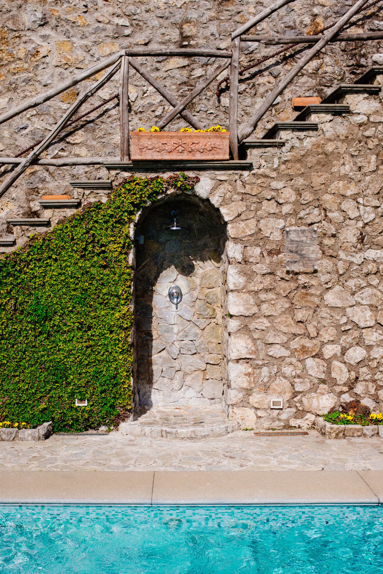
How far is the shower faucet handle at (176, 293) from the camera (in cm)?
741.0
